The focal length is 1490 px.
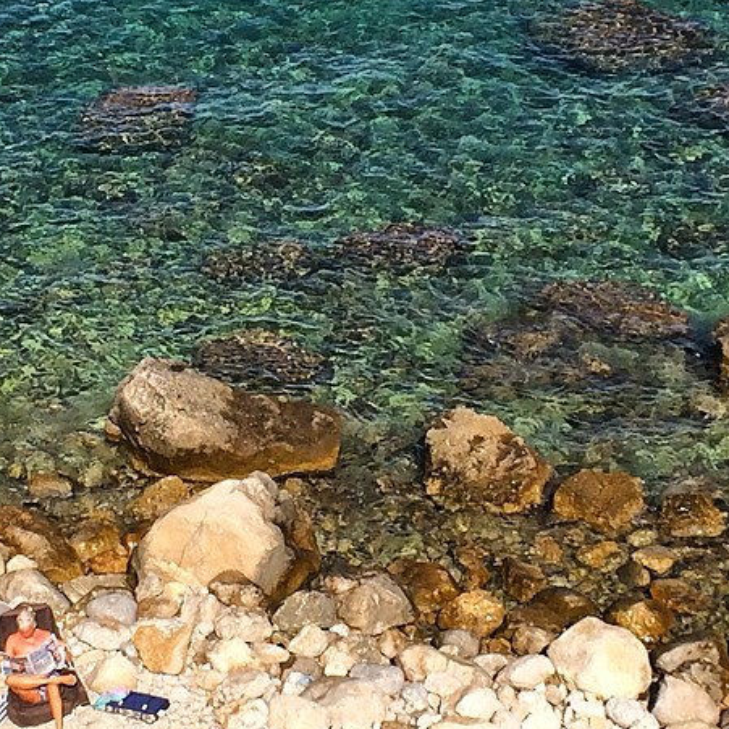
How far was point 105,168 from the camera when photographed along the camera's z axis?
111ft

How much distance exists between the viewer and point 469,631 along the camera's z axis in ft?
72.9

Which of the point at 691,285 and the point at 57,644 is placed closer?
the point at 57,644

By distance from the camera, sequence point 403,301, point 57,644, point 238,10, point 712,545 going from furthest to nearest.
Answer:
point 238,10 → point 403,301 → point 712,545 → point 57,644

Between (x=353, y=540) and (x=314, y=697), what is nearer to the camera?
(x=314, y=697)

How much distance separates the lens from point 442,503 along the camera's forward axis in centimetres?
2508

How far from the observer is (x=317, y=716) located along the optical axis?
20.0 m

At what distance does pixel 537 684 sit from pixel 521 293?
36.2 feet

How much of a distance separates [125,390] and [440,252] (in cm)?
831

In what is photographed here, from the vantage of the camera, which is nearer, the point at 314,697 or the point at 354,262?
the point at 314,697

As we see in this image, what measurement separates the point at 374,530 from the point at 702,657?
227 inches

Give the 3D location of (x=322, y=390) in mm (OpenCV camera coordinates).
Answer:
(-787, 483, 27848)

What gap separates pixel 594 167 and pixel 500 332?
252 inches

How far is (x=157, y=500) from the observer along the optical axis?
81.7 feet

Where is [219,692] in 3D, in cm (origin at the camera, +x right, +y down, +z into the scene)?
(-201, 454, 2072)

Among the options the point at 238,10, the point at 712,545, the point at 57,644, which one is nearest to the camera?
the point at 57,644

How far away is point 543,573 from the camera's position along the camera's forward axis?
23.6 meters

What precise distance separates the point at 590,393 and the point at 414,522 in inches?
192

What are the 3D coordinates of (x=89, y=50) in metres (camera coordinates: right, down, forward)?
(-7.06, -8.06, 37.97)

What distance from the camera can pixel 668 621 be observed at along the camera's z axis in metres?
22.6

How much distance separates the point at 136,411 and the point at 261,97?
42.8 ft

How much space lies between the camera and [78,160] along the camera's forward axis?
34.1 m

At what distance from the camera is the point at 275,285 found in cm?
3045
